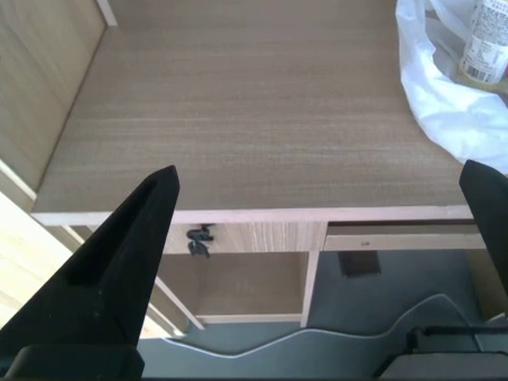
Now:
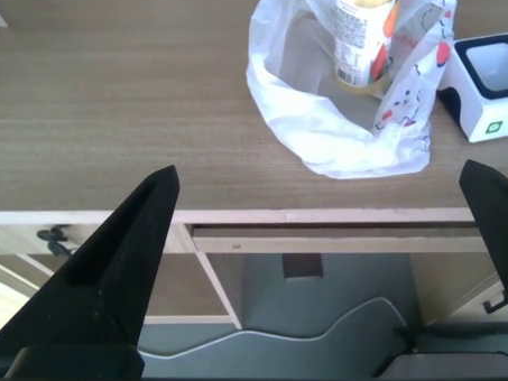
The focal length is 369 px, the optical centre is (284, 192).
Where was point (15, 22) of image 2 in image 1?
[124, 21]
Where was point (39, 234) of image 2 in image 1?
[189, 234]
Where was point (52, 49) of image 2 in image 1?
[168, 47]
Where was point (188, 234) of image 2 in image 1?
[325, 232]
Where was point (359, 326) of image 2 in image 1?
[422, 323]
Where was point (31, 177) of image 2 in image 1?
[186, 176]
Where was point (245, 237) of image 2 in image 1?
[378, 234]
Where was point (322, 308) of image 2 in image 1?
[383, 306]
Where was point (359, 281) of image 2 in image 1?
[417, 278]
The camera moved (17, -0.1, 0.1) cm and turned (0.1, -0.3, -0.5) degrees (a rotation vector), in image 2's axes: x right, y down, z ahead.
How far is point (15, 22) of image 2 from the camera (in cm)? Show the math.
In image 1: (124, 21)
Lens distortion: too large to triangulate
Depth ≈ 54.3 cm
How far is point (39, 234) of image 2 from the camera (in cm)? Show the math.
In image 1: (189, 234)
Lens distortion: small
With the camera's turn undone = (189, 234) rotated by (-0.1, 0.3, 0.5) degrees = (191, 234)
Parallax in x = 191 - 39 = 152 px
Pixels from centre = 191 - 284 = -93 px
Depth = (focal length * move right - pixels from centre * move ahead) / parallax = (369 * 17 - (-93) * 0.1) / 152 = (6273 - (-9.3)) / 152 = 6282.3 / 152 = 41.3 cm
